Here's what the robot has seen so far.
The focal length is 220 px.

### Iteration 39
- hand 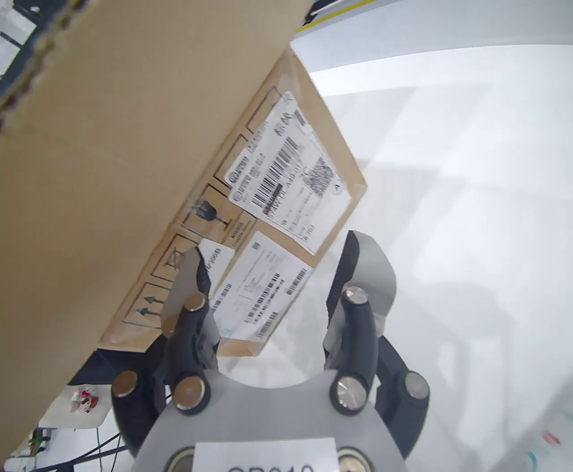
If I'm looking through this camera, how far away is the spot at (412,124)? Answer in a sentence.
I'd say 23.5 cm.

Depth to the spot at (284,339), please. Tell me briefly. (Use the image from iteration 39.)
Around 23.0 cm.

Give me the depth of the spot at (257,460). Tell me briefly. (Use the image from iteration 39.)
4.7 cm, roughly.


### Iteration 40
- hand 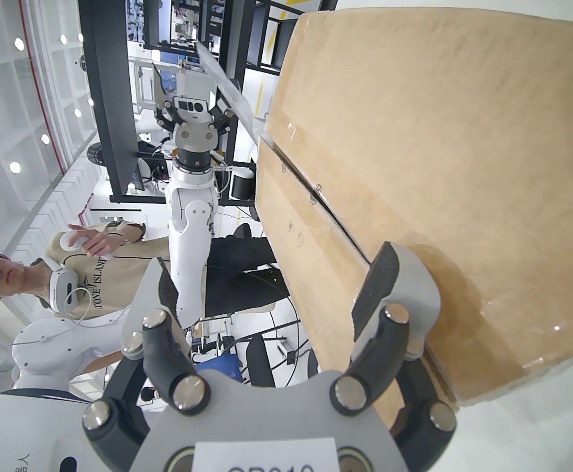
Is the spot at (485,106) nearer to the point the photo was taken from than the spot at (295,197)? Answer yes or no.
yes

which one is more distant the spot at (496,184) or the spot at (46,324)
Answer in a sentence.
The farther one is the spot at (46,324).

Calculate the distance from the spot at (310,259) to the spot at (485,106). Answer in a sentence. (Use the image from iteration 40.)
My estimate is 13.8 cm.

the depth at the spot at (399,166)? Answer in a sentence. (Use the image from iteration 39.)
The camera is 22.6 cm from the spot at (399,166).


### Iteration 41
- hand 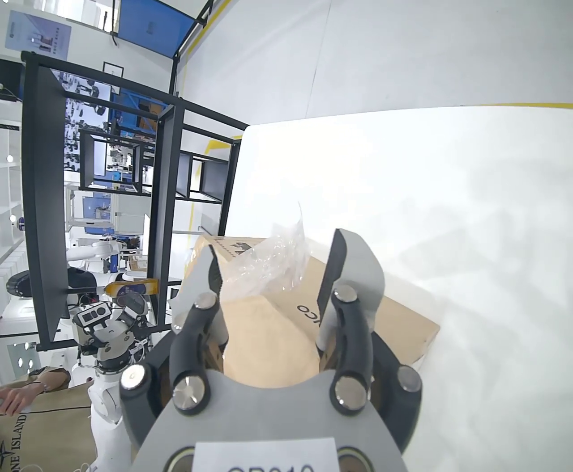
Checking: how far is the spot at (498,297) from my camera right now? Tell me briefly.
Approximately 18.2 cm.

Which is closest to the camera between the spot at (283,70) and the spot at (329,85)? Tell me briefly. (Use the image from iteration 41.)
The spot at (329,85), by the look of it.

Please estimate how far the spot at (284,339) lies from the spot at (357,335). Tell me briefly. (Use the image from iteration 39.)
Best guess: 18.0 cm.

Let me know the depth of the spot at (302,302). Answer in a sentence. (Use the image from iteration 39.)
It's about 23.5 cm away.

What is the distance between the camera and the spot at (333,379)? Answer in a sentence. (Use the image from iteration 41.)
The depth is 6.1 cm.

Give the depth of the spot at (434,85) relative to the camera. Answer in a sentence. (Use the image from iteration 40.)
It's roughly 9.5 cm from the lens.

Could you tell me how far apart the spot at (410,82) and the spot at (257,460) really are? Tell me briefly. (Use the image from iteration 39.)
Roughly 37.0 cm.

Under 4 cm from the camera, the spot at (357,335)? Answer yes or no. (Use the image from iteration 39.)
no

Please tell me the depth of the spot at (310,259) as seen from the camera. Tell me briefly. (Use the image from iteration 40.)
18.1 cm or so.

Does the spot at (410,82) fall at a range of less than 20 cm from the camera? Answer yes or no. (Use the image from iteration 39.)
no

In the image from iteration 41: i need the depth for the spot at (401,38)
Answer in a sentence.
It's roughly 80.8 cm from the lens.

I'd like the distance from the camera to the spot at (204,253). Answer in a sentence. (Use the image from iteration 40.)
It's about 50.8 cm away.

